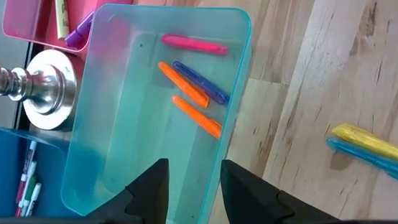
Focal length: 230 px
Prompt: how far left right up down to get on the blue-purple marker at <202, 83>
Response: right: 0.8 in / up: 0.6 in

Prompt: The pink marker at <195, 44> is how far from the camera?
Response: about 11.0 in

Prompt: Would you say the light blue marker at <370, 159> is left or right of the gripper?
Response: right

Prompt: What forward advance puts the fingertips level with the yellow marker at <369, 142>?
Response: about 3.8 in

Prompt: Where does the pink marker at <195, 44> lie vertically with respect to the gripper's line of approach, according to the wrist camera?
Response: up: 2.3 in

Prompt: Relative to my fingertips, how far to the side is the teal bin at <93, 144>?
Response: left: 5.1 in

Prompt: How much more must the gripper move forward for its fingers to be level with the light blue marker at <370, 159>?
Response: about 3.6 in

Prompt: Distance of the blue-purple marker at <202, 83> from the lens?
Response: about 10.9 in

